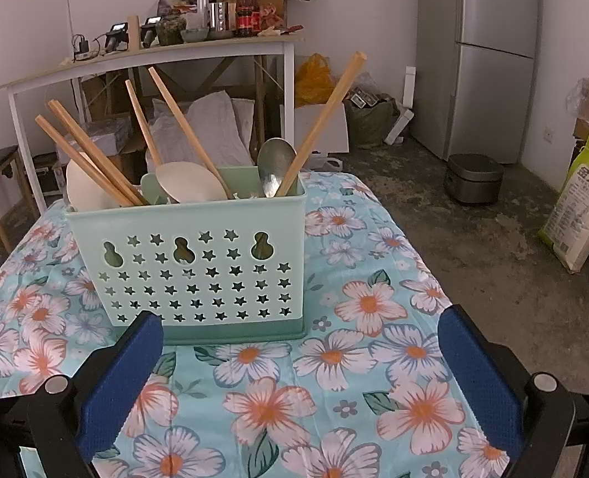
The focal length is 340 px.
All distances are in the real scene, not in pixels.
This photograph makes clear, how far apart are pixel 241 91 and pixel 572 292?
1890 millimetres

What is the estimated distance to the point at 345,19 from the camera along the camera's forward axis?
1927mm

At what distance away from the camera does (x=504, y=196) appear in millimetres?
1609

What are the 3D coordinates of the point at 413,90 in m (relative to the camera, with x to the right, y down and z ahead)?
(0.797, -0.985, 2.041)

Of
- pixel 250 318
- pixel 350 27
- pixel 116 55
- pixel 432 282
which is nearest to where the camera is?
pixel 250 318

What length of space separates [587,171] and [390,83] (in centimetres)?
154.0

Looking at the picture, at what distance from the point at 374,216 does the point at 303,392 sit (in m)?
0.29

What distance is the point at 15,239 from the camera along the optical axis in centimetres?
128.3

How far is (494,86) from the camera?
1634mm

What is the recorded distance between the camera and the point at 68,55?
189.7cm

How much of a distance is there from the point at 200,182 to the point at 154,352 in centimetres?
17.0

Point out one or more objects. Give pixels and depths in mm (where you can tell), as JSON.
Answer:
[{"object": "metal spoon", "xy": [275, 168]}, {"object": "rice sack", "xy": [585, 201], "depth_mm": 984}, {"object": "mint-green utensil caddy", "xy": [196, 265], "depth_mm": 257}, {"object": "grey fridge", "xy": [485, 29], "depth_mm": 1441}, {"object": "floral tablecloth", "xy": [297, 412], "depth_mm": 242}, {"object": "pale spatula", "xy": [185, 182], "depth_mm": 237}]

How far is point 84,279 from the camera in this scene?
1.115ft

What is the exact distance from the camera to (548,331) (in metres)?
0.87

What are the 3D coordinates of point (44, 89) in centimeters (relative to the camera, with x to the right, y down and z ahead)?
(-171.6, -98.7, 170.7)

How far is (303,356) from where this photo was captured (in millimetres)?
285

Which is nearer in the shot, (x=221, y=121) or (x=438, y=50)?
(x=221, y=121)

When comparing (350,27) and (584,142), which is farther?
(350,27)
